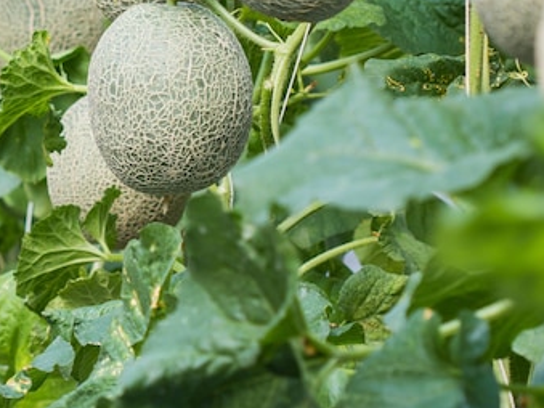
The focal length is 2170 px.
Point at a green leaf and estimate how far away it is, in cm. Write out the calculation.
Position in the image: (385, 150)
Endpoints: (235, 179), (530, 111)
Span in pixels = sqrt((530 - 235)^2 + (179 - 111)^2) = 303 px
Actual span: about 17.2 cm
Depth = focal length * actual span / span in pixels = 2170 * 17.2 / 303 = 123.2 cm
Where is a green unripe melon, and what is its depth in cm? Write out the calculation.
Position in the image: (169, 98)
Endpoints: (162, 4), (175, 193)
Span in pixels = sqrt((175 - 162)^2 + (193 - 4)^2) = 189 px
Actual span: about 14.5 cm
Depth = focal length * actual span / span in pixels = 2170 * 14.5 / 189 = 166.5 cm
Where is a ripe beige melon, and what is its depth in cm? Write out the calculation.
Position in the image: (97, 177)
Endpoints: (61, 124), (174, 224)
Span in pixels = sqrt((174 - 61)^2 + (224 - 124)^2) = 151 px
Actual span: about 13.1 cm
Depth = focal length * actual span / span in pixels = 2170 * 13.1 / 151 = 188.3 cm
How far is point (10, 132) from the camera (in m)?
1.963
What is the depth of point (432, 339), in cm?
131.5
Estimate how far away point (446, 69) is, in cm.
181.9
